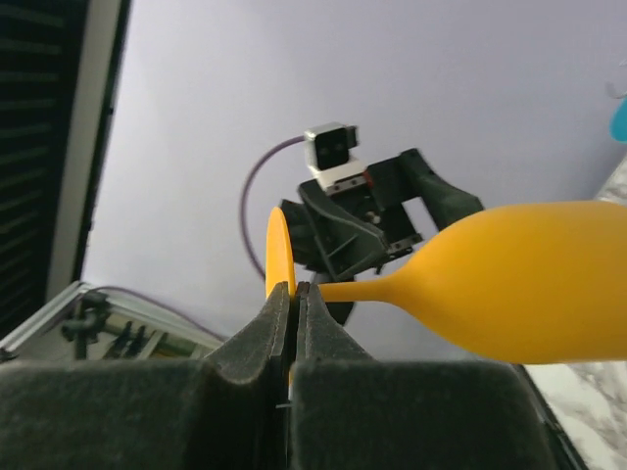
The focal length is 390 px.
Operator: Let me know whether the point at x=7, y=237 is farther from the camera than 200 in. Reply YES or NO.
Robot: NO
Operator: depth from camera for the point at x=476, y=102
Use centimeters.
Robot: In this image, the depth of the point at x=476, y=102 is roughly 70.3 cm.
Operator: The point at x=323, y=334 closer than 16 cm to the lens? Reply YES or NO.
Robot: YES
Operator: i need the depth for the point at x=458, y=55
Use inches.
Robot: From where the picture was taken, the point at x=458, y=55 is about 26.5 in away.
